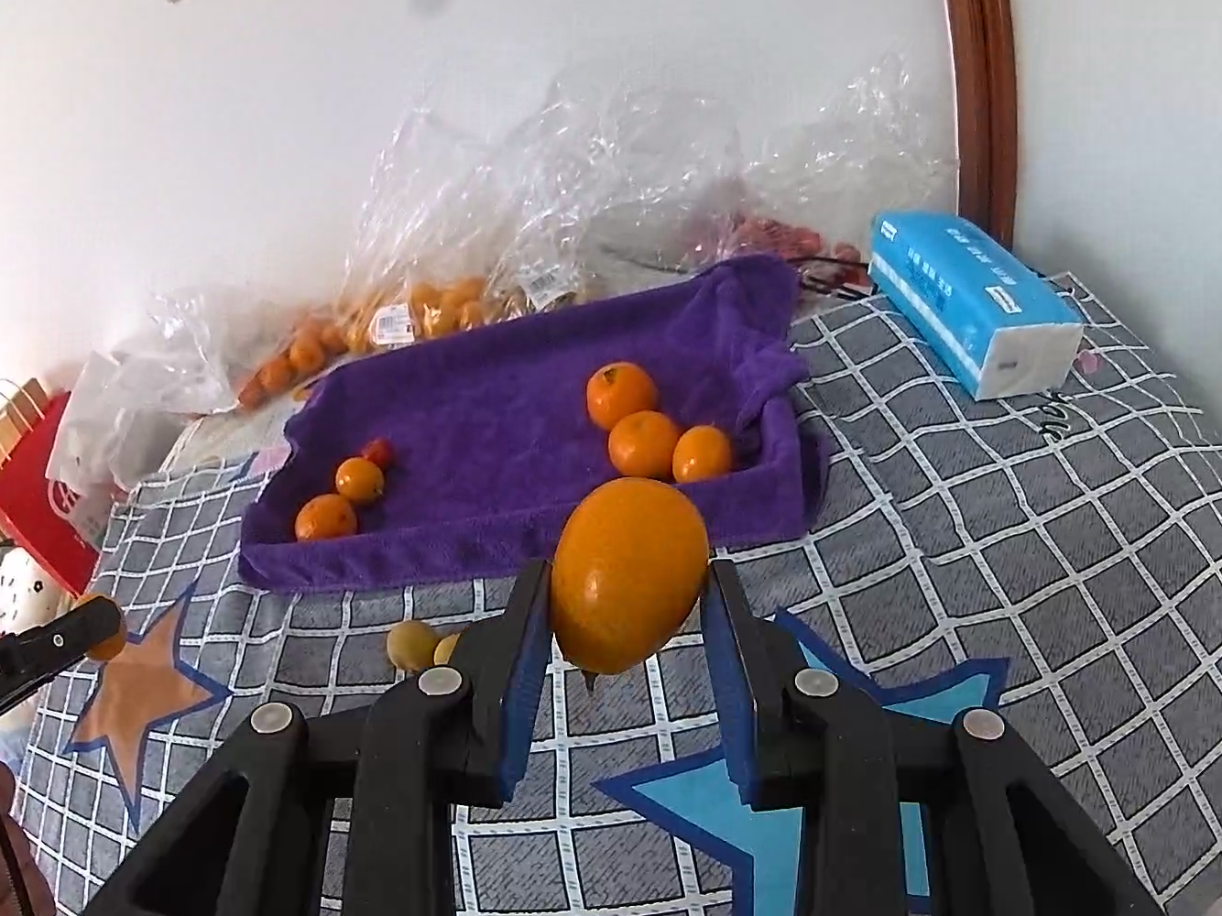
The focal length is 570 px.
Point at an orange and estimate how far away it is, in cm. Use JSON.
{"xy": [629, 567], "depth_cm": 10.5}
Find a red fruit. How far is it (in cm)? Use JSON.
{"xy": [380, 451], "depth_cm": 35.9}
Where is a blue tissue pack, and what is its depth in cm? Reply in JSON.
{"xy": [991, 319], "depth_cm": 26.7}
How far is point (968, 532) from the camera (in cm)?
23.6
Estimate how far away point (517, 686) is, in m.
0.079
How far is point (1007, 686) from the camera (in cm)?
17.0
